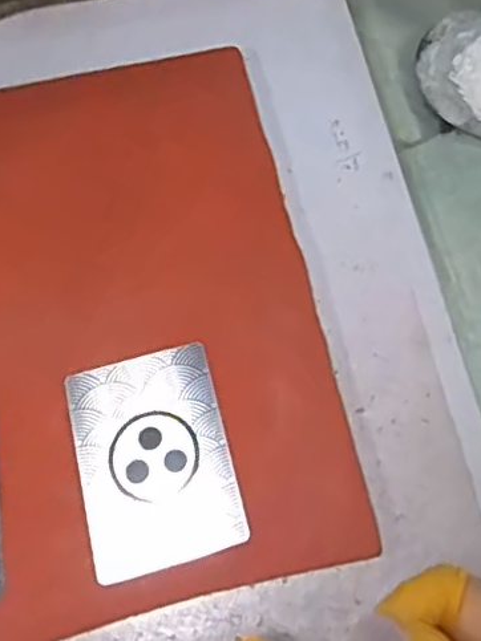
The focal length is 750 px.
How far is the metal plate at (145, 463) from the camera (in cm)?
32.1
